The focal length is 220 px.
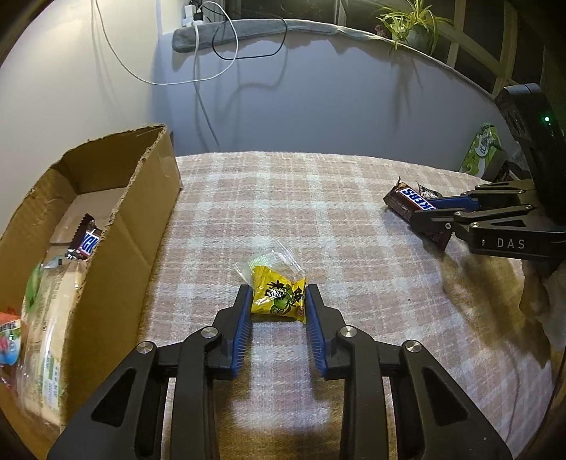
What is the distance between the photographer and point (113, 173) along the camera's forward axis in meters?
0.175

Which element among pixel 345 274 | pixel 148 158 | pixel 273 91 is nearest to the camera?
pixel 148 158

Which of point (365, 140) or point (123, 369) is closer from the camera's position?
point (123, 369)

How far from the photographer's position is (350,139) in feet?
2.077

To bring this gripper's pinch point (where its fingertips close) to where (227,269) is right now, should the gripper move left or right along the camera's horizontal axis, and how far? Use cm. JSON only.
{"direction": "left", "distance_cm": 3.3}

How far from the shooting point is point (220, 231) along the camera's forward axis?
6.23 inches

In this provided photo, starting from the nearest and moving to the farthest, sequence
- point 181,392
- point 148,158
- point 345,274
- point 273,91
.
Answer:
point 181,392 → point 148,158 → point 345,274 → point 273,91

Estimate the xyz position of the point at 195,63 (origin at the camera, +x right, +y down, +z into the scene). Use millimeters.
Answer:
(-222, -460, 417)

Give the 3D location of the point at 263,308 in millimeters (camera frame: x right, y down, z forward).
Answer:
(-8, 40, 113)

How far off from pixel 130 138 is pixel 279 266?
0.174m

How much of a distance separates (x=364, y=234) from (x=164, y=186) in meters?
0.160

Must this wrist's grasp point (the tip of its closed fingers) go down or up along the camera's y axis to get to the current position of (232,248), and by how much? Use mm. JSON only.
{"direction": "up", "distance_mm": 25}

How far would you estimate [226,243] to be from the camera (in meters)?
0.153

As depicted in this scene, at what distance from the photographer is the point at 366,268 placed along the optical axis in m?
0.144

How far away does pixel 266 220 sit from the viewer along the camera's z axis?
0.549 ft

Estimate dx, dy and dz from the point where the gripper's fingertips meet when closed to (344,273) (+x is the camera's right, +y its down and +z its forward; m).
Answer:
(0.045, -0.008, 0.010)

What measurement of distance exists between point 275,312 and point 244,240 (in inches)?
2.36

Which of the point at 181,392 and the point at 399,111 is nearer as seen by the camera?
the point at 181,392

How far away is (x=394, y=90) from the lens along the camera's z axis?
0.488m

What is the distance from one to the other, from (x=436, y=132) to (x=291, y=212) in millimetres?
786

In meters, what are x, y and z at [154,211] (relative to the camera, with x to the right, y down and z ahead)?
(-0.085, -0.016, 0.132)

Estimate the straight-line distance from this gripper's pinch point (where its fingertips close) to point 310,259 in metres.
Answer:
0.033

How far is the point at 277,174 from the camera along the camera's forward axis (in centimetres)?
20.4

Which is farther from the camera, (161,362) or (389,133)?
(389,133)

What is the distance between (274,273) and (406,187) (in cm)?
14.5

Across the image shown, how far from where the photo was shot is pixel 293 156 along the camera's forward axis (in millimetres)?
228

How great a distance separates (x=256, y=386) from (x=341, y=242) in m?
0.113
